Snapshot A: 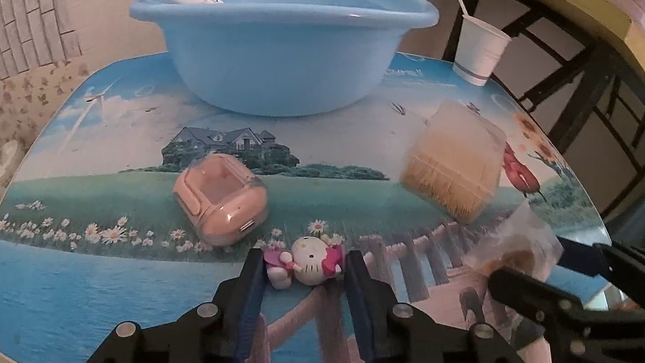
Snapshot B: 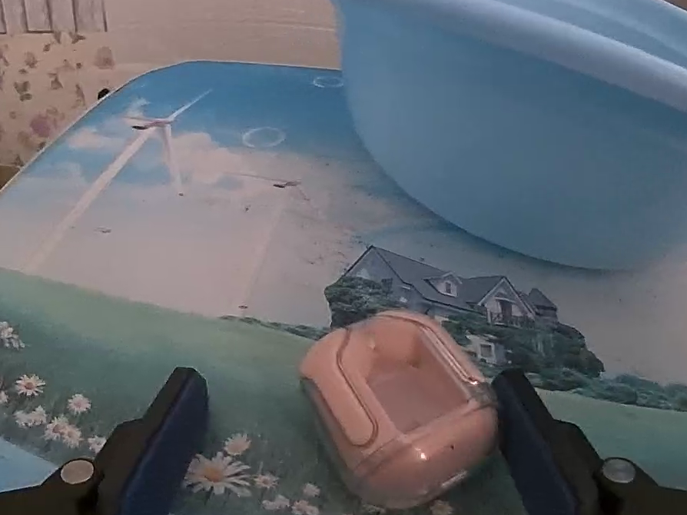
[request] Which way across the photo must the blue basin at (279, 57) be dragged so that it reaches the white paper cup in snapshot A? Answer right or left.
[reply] Right.
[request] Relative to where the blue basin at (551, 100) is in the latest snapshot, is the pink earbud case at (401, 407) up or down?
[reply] Down.
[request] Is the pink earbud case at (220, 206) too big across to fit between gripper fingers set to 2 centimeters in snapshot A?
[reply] Yes.
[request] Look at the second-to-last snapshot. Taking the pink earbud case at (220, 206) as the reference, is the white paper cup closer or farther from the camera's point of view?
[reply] Farther.
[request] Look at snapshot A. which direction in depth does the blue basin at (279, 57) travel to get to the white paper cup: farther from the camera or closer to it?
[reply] Farther.
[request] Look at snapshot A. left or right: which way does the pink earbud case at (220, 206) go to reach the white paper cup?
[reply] Right.
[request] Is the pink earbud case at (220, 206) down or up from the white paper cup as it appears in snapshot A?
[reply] Down.
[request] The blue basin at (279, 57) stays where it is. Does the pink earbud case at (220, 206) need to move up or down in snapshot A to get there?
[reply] Up.
